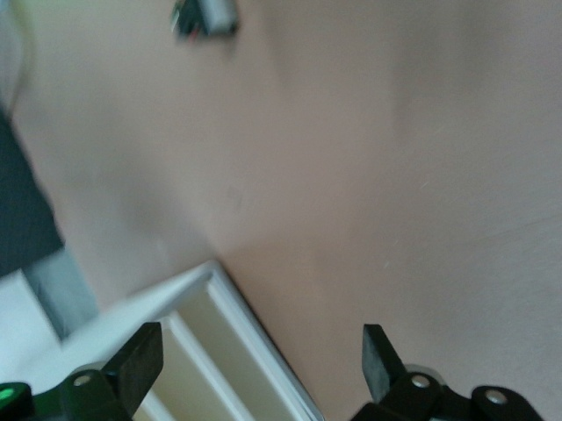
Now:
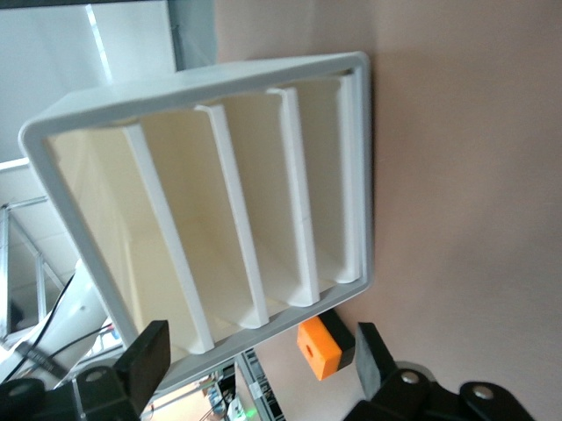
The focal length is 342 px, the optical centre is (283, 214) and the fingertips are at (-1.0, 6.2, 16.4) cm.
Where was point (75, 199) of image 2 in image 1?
out of view
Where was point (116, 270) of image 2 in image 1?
out of view
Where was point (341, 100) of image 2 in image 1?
[215, 298]
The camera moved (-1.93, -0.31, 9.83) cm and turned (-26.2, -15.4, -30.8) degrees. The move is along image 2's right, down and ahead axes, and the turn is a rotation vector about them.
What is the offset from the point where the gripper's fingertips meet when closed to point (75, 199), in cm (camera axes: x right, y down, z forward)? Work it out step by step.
Match in image 1: out of view, so can't triangulate
Depth by eye ≈ 25.1 cm
Right of the camera = (x - centre x) × depth / focal length = (75 - 283) × 25.1 / 342 = -15.3 cm
Down from the camera = (y - centre y) × depth / focal length = (199 - 214) × 25.1 / 342 = -1.1 cm
Offset = (right, down, depth) - fingertips = (-15.3, -1.1, 25.1) - (-1.0, 6.2, 16.4) = (-14.3, -7.3, 8.7) cm
Is that point where the fingertips would close? no
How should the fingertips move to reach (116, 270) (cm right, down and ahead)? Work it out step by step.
Match in image 1: out of view, so can't triangulate
Depth by eye ≈ 29.1 cm
Right of the camera ≈ -14.4 cm
Down from the camera ≈ 4.9 cm
Offset = (right, down, depth) - fingertips = (-14.4, 4.9, 29.1) - (-1.0, 6.2, 16.4) = (-13.4, -1.3, 12.7) cm
Is that point where the fingertips would close? no
